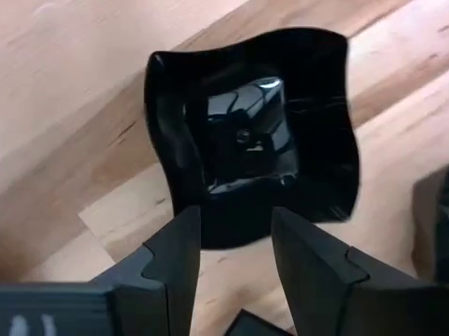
Prompt: Is the pointing axis of your fingers within 2 inches of the wavy-edged square plate at (249, 139)? Write 1 for yes and 0 for no.
Response: 1

Prompt: Teleop check — nudging the hand 3 inches forward, would it still be short of the wavy-edged square plate at (249, 139)? Write 1 for yes and 0 for no.
Response: 0

